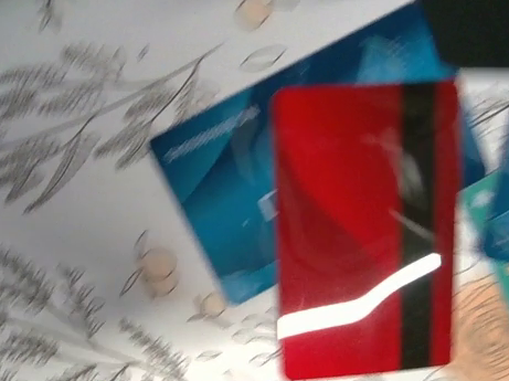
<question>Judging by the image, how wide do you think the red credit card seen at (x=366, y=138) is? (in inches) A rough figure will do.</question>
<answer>Something like 2in.</answer>
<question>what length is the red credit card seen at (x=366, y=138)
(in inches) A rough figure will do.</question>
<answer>It comes to about 3in.</answer>
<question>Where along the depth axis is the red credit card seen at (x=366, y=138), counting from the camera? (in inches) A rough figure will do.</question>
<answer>I'd estimate 5in.</answer>
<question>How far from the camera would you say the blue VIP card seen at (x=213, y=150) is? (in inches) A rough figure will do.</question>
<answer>Roughly 5in.</answer>
